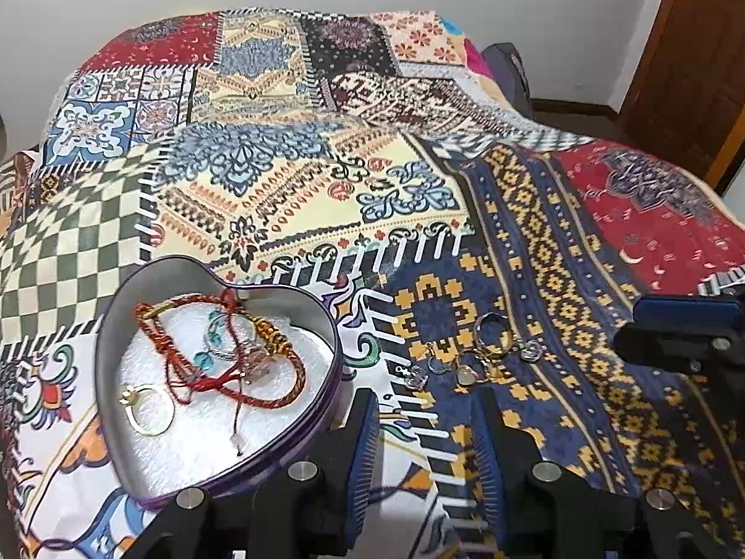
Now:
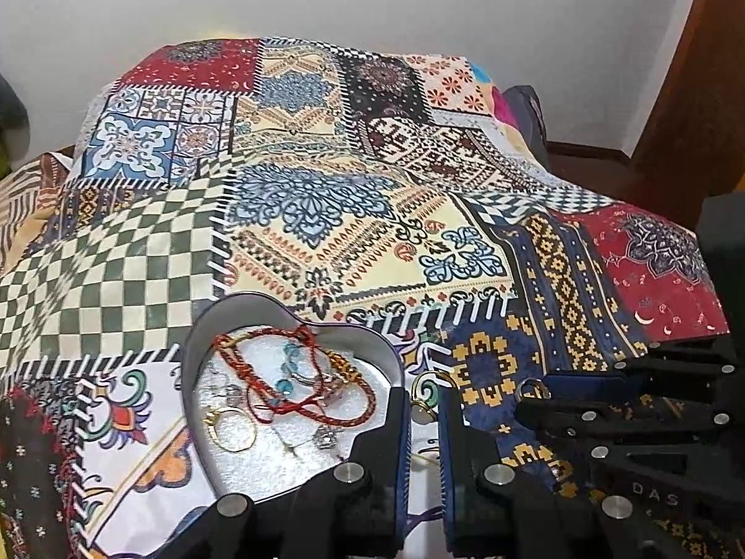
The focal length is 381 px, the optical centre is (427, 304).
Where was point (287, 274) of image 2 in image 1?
[210, 227]
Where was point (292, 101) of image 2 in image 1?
[252, 67]
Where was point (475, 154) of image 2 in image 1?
[446, 102]
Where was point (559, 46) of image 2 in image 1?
[539, 2]
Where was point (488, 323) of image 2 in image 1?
[436, 263]
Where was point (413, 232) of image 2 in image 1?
[353, 170]
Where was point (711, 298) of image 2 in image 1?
[708, 234]
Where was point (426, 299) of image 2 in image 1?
[360, 239]
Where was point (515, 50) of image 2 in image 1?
[493, 8]
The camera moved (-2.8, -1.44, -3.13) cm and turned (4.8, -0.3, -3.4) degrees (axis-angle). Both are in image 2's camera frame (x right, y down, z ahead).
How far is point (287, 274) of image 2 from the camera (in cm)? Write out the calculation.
Same point in image 1: (210, 227)
Lens distortion: too large to triangulate
Depth ~ 20.2 cm
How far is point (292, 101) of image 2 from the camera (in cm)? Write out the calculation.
Same point in image 1: (252, 67)
Lens distortion: too large to triangulate
Depth ~ 48.7 cm
